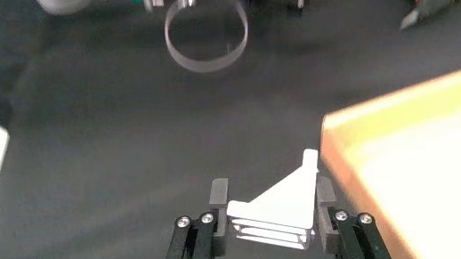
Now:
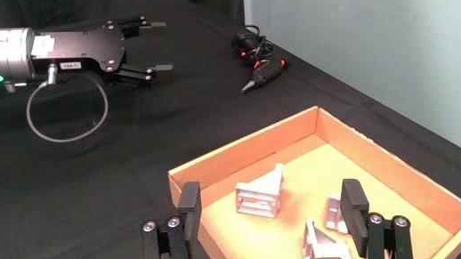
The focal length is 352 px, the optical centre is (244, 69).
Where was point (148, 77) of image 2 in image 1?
[301, 2]
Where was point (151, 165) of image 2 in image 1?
[294, 107]
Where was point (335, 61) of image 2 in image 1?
out of view
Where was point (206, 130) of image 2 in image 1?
[358, 71]
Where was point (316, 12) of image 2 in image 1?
out of view
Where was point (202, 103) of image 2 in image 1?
[351, 37]
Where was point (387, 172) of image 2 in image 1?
out of view
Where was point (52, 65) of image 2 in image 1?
out of view
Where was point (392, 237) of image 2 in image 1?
on the gripper
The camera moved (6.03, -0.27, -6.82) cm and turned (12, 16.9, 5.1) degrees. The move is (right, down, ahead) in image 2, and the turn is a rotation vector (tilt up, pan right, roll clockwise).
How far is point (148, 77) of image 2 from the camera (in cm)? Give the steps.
In image 1: (301, 2)
Lens distortion: small
Without the rotation = (301, 2) rotated by (-12, -16.9, -5.1) degrees = (193, 77)
Parallax in x = 193 − 148 = 45 px
Pixels from centre = 193 − 244 = -51 px
Depth = (focal length × move right − pixels from centre × move ahead) / parallax = (352 × 6.03 − (-51) × (-6.82)) / 45 = (2122.56 − 347.82) / 45 = 1774.74 / 45 = 39.4 cm
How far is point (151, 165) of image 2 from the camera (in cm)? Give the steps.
In image 1: (294, 107)
Lens distortion: small
Without the rotation = (294, 107) rotated by (-12, -16.9, -5.1) degrees = (196, 185)
Parallax in x = 196 − 151 = 45 px
Pixels from centre = 196 − 244 = -48 px
Depth = (focal length × move right − pixels from centre × move ahead) / parallax = (352 × 6.03 − (-48) × (-6.82)) / 45 = (2122.56 − 327.36) / 45 = 1795.2 / 45 = 39.9 cm
